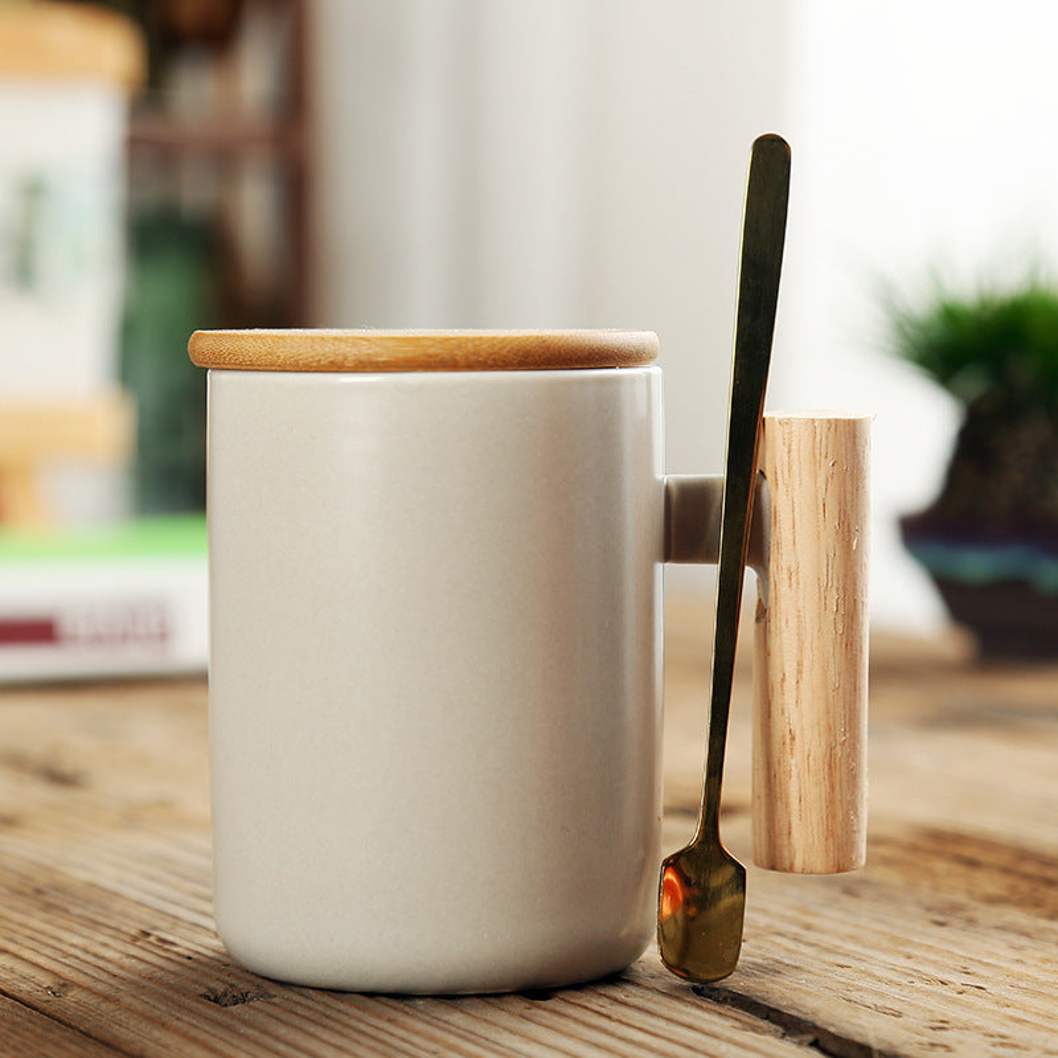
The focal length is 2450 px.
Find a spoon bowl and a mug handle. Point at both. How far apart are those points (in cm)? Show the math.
Spoon bowl: at (701, 911), depth ≈ 45.9 cm
Mug handle: at (800, 632), depth ≈ 45.8 cm
Gap across the image ≈ 5.5 cm
Depth gap = 45.9 − 45.8 = 0.1 cm
Total distance = √(gap across the image² + depth gap²) = √(5.5² + 0.1²) = 5.5 cm
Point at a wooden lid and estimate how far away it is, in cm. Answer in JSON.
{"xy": [418, 351], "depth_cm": 44.1}
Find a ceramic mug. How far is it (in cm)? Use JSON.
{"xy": [434, 653], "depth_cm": 44.6}
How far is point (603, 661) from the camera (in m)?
0.458
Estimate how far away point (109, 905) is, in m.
0.528
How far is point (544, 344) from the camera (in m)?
0.444
